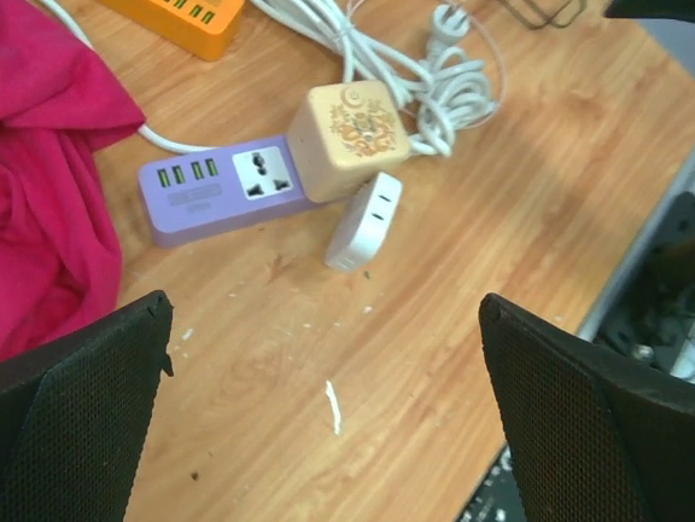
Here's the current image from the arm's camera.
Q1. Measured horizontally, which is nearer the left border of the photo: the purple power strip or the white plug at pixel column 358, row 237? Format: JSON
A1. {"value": "the purple power strip"}

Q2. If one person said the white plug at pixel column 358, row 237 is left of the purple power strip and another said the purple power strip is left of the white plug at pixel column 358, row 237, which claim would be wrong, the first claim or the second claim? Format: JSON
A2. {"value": "the first claim"}

